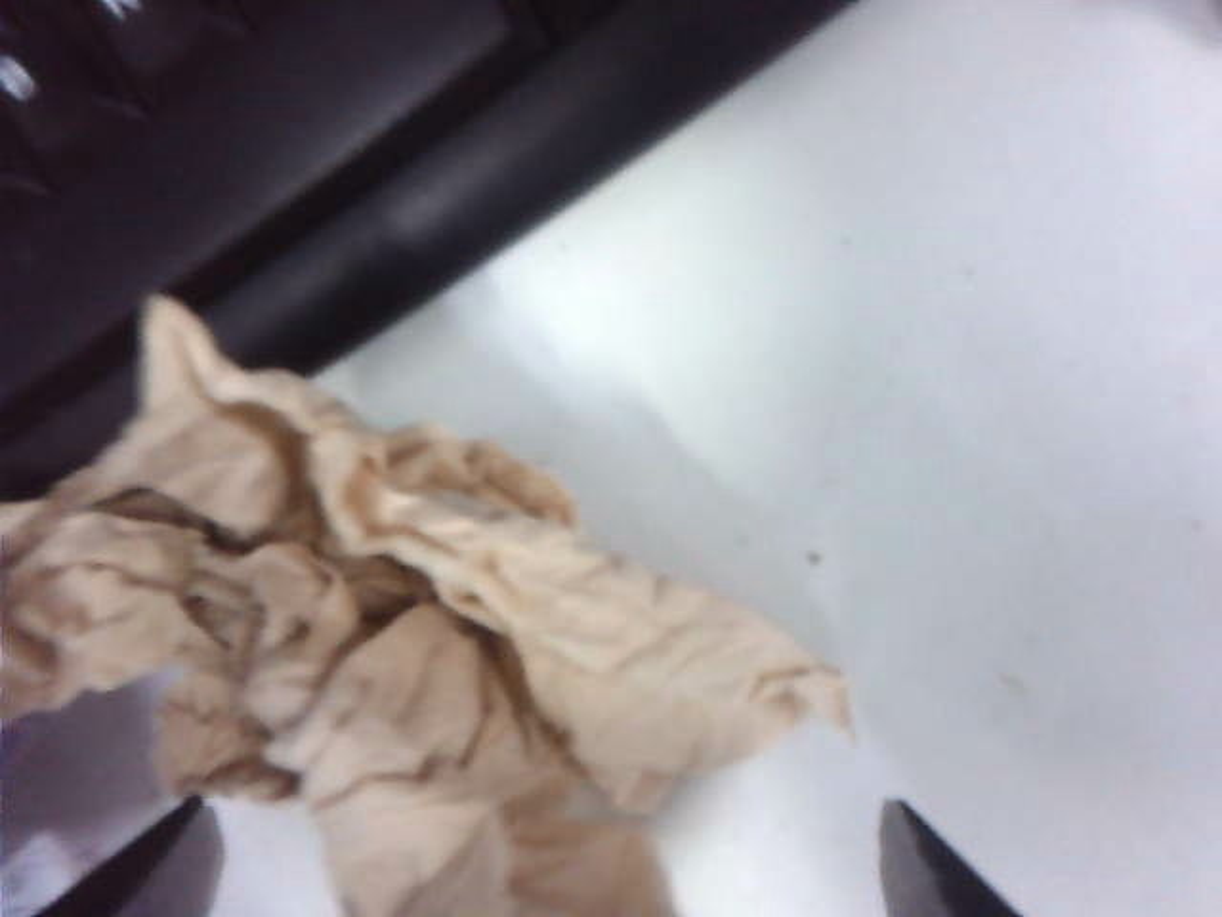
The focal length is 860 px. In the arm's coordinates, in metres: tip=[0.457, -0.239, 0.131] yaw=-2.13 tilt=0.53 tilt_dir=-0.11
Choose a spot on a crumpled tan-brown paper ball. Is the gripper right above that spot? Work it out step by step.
Crumpled tan-brown paper ball: at (403, 669)
Spot straight below the gripper: (581, 759)
Offset right in the picture: about -0.020 m
Offset up in the picture: about 0.012 m
Picture right, in the arm's axes = (cos(yaw), sin(yaw)) = (cos(-2.13), sin(-2.13)) = (-0.531, -0.848)
Picture up, in the arm's axes = (-sin(yaw), cos(yaw)) = (0.848, -0.531)
Move = offset right * picture right + offset up * picture up = -0.020 * (-0.531, -0.848) + 0.012 * (0.848, -0.531) = (0.021, 0.011) m
New position = tip + move = (0.457, -0.239) + (0.021, 0.011) = (0.478, -0.228) m
Distance to move = sqrt(0.021^2 + 0.011^2) = 0.024 m
Lined up (within 0.02 m)? 0.024 >= 0.02, so no
